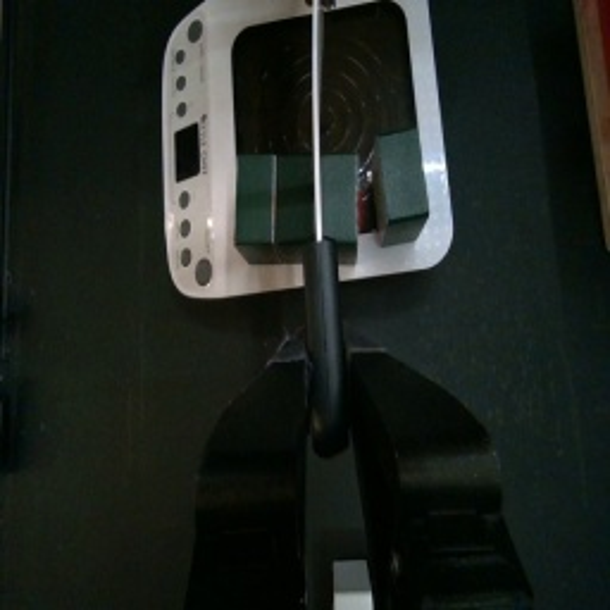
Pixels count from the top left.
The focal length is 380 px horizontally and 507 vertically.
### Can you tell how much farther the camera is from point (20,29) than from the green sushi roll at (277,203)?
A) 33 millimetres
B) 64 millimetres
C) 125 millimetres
C)

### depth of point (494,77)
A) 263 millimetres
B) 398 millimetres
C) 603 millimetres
A)

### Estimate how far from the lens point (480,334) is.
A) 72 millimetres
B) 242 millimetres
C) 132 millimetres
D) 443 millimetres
B)

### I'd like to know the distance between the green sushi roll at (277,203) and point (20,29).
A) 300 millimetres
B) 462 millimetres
A)

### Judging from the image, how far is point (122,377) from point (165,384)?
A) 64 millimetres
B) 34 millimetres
B)

